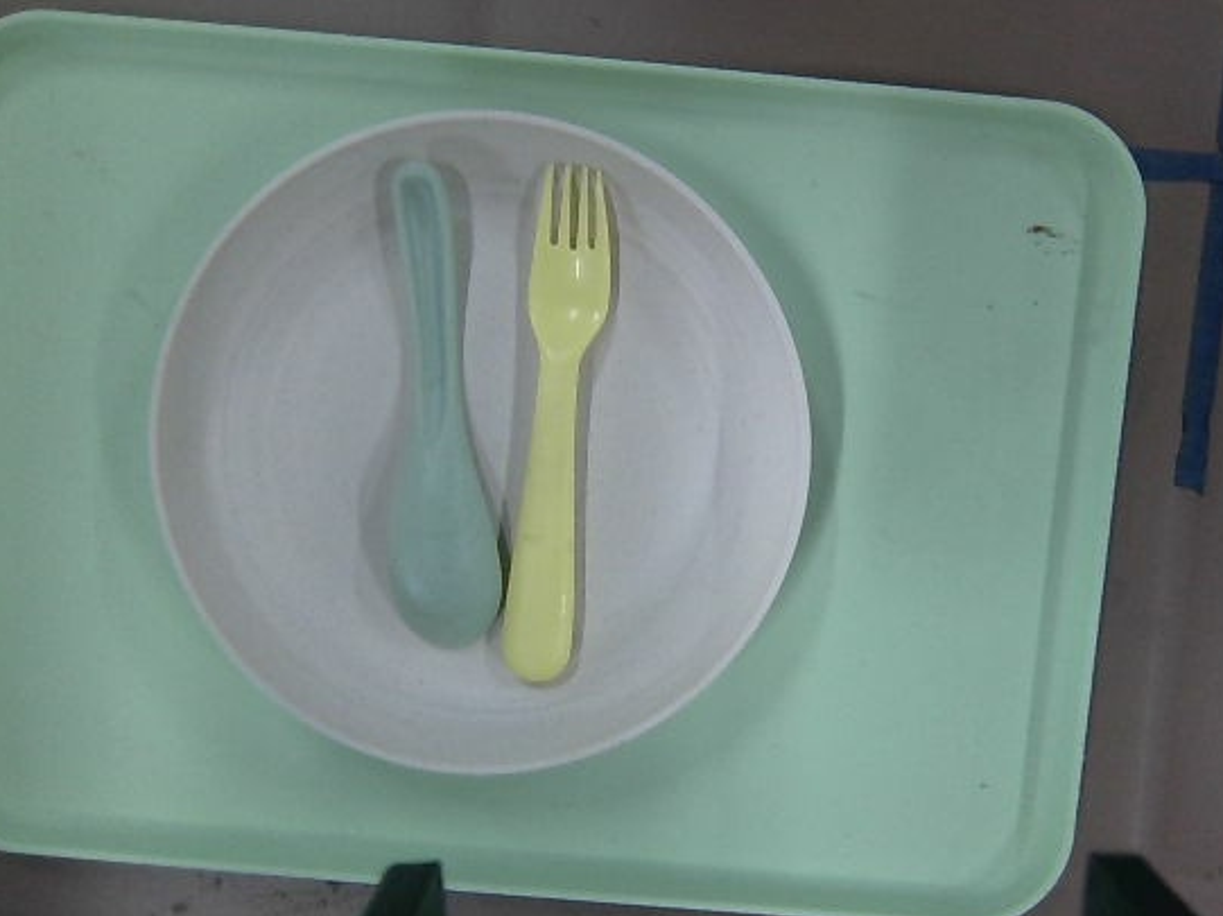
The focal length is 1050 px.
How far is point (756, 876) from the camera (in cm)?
35.1
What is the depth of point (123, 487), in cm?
33.9
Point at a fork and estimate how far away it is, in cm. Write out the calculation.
Position in the image: (573, 254)
Edge pixels: (540, 682), (579, 166)
Apparent span = √((579 − 540)² + (682 − 166)²) = 517 px
True span ≈ 16.2 cm
Depth = focal length × true span ÷ apparent span = 1050 × 16.2 ÷ 517 = 32.9 cm
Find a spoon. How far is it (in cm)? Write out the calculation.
Position in the image: (446, 577)
Edge pixels: (414, 161), (452, 646)
Apparent span = √((452 − 414)² + (646 − 161)²) = 486 px
True span ≈ 15.2 cm
Depth = focal length × true span ÷ apparent span = 1050 × 15.2 ÷ 486 = 32.8 cm
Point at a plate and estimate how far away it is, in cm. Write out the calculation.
Position in the image: (276, 396)
Edge pixels: (152, 442), (808, 442)
Apparent span = 808 − 152 = 656 px
True span ≈ 19.7 cm
Depth = focal length × true span ÷ apparent span = 1050 × 19.7 ÷ 656 = 31.5 cm
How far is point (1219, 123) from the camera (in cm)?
33.8
